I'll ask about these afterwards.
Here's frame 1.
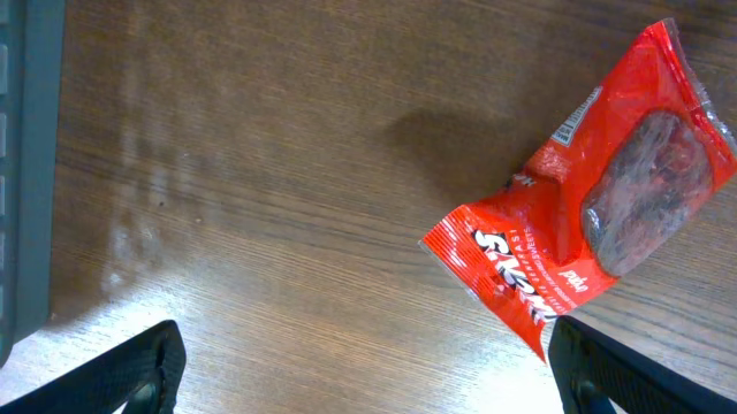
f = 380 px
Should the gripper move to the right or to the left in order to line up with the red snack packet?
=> right
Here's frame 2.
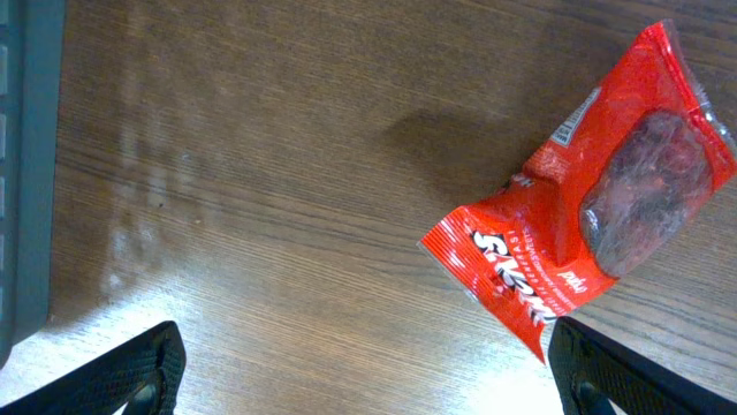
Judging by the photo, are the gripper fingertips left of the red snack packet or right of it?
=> left
